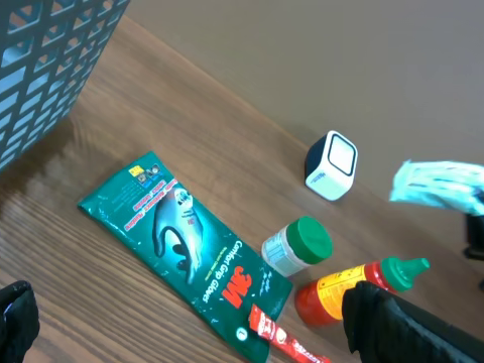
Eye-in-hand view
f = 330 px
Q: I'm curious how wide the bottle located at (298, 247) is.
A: approximately 6.1cm
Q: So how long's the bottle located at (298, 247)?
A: approximately 9.5cm
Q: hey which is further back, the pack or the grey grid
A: the pack
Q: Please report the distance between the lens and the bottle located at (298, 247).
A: approximately 44.4cm
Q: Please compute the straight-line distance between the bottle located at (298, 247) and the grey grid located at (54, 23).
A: approximately 37.9cm
